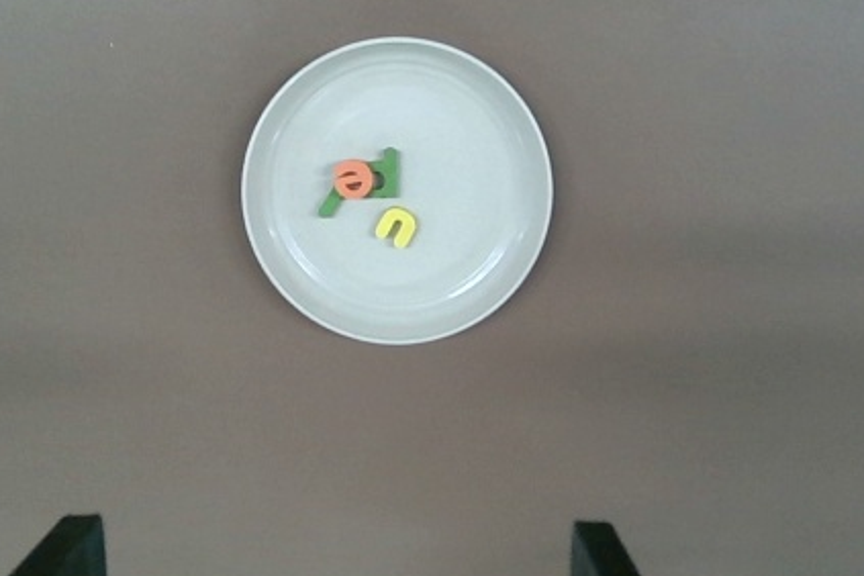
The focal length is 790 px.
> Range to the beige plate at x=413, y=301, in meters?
around 0.539 meters
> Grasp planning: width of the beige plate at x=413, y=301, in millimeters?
around 199 millimeters
